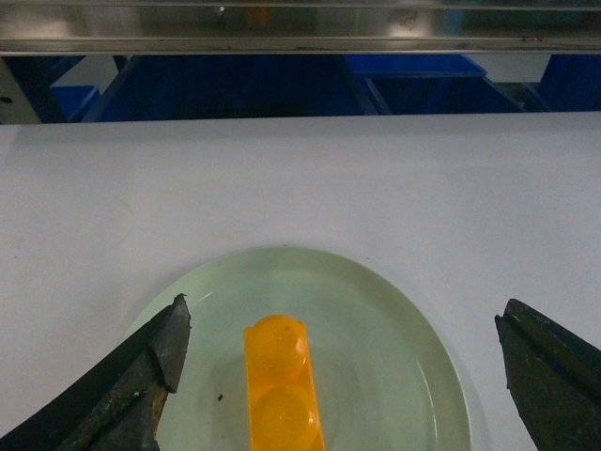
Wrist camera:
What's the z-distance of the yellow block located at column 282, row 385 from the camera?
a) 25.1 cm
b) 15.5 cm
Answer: b
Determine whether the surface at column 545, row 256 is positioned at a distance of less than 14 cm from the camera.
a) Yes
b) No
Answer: b
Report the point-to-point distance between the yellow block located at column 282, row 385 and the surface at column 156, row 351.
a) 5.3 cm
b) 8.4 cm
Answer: b
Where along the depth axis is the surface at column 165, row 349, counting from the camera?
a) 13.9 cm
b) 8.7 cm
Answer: b
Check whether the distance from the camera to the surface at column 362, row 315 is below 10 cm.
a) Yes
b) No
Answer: b
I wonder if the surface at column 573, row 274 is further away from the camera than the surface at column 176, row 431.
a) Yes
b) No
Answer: a
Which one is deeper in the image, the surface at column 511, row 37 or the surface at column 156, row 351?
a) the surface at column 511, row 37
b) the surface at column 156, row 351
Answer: a
